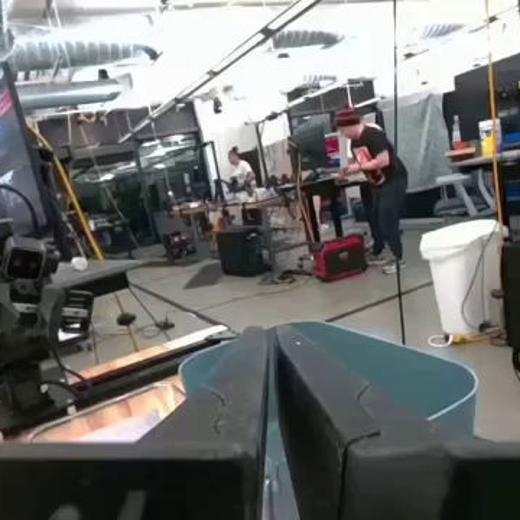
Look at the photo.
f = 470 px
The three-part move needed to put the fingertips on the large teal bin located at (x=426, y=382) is 17.0 cm to the right, 20.2 cm down and 27.3 cm forward.
